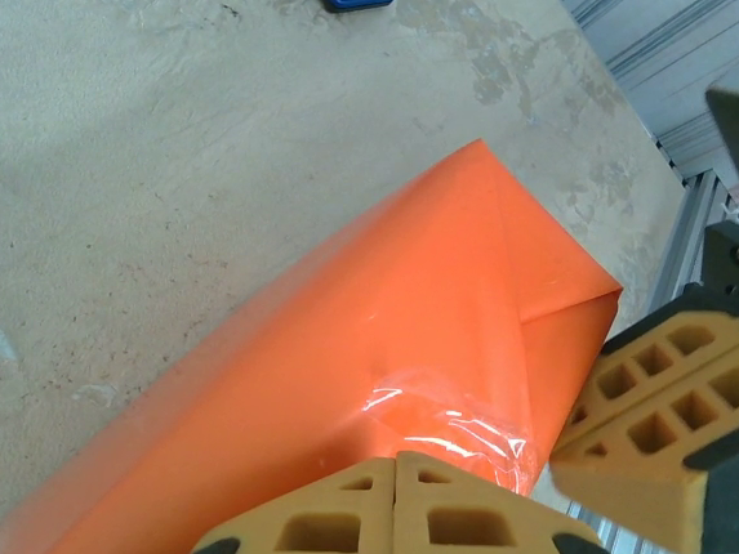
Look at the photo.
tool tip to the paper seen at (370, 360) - 0.022 meters
